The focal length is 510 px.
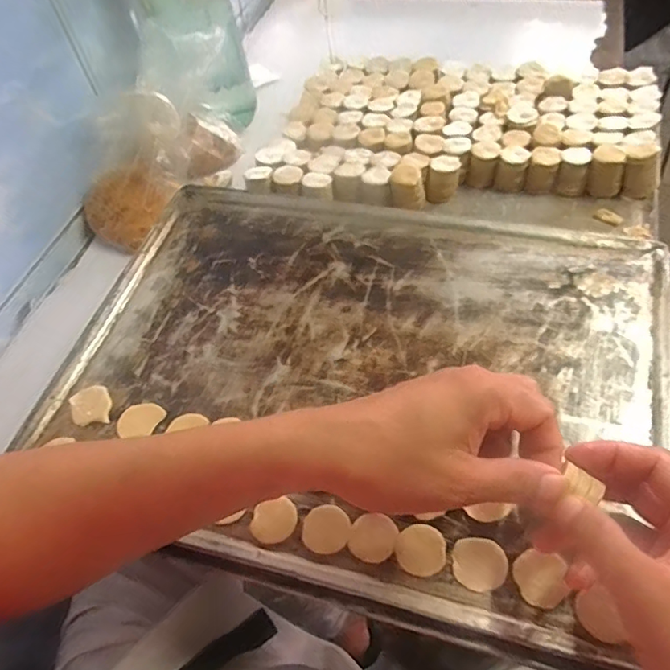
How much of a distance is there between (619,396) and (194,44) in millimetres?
575

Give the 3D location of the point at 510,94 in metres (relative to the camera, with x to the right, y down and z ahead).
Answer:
(0.219, -0.295, 0.658)

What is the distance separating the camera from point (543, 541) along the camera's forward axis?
278 millimetres

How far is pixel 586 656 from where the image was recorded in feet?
0.861

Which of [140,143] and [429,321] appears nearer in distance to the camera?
[429,321]

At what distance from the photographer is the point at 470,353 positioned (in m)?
0.398

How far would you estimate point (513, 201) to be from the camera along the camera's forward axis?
0.599 meters

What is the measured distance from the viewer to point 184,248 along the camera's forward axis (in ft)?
1.657

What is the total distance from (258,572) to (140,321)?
247 mm

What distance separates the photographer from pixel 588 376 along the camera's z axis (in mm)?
369

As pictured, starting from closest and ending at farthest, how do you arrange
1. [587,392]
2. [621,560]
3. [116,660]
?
[621,560] → [587,392] → [116,660]

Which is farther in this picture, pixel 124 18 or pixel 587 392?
pixel 124 18

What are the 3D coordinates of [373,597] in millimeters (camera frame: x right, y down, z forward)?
(24, 159, 297)

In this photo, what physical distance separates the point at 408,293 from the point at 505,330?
3.41 inches

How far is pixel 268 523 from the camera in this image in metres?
0.332

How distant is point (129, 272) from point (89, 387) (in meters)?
0.122

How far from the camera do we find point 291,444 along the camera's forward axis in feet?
0.814

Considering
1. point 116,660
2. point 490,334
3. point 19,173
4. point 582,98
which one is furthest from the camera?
point 582,98

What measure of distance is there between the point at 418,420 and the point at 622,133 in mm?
513

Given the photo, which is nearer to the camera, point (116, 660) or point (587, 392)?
point (587, 392)

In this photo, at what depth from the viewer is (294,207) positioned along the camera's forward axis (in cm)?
51.9

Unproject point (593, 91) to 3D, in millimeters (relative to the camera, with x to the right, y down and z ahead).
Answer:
(318, -295, 646)

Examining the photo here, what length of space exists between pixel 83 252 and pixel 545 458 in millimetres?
577
